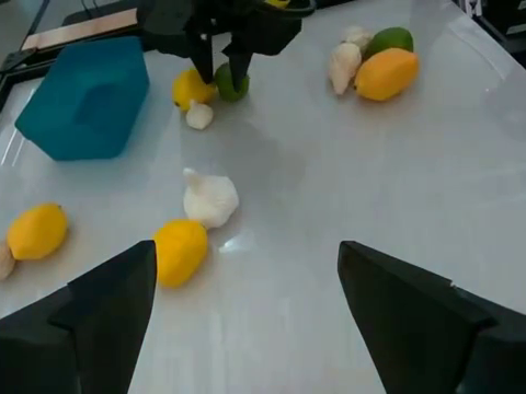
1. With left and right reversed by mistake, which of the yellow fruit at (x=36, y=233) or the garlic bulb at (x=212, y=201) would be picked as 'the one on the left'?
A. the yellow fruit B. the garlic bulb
B. the garlic bulb
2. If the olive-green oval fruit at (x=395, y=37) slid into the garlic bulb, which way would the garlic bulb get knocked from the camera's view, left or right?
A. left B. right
A. left
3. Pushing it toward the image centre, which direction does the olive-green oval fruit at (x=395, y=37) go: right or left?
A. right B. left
B. left
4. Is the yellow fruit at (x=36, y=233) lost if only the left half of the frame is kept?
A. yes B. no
B. no
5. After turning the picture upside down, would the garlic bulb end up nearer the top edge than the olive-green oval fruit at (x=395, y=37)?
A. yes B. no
A. yes
